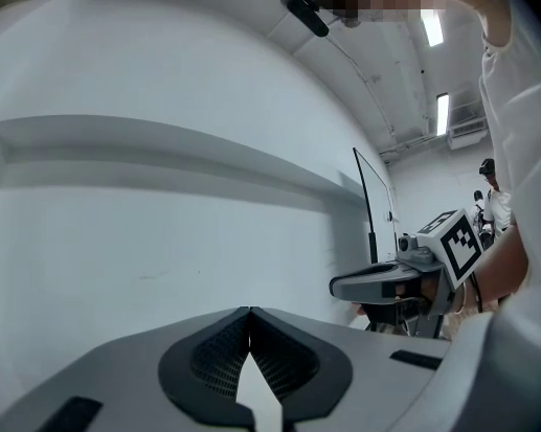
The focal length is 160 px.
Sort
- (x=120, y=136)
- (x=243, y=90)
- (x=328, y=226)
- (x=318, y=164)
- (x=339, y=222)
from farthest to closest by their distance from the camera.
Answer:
(x=339, y=222) > (x=328, y=226) > (x=318, y=164) > (x=243, y=90) > (x=120, y=136)

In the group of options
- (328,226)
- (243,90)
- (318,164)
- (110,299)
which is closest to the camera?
(110,299)

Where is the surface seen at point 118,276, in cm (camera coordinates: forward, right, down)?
(31.0, -43.0, 17.2)

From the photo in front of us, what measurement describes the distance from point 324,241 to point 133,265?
1.075 meters

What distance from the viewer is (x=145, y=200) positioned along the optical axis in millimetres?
410

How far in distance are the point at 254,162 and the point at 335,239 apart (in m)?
0.887

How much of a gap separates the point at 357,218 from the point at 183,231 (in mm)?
1737

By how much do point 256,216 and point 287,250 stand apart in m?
0.250

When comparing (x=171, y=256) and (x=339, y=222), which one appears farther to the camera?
(x=339, y=222)

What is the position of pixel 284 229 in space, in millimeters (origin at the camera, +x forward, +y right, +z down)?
(818, 71, 70)

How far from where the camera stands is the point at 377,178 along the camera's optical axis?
4.644ft

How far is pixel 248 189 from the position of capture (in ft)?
2.326

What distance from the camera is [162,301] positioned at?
0.379 metres

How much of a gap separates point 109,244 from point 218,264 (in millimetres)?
366

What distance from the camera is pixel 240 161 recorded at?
0.635 meters

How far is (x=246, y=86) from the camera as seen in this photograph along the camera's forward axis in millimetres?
641

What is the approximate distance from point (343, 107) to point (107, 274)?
3.063m

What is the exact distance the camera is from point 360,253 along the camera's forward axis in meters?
1.576

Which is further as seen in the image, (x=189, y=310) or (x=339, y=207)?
(x=339, y=207)

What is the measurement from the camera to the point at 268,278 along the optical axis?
683 mm

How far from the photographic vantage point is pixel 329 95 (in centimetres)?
171.4

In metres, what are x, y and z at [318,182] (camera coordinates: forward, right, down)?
(0.973, 0.300, -0.209)

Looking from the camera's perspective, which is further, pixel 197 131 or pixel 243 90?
pixel 243 90
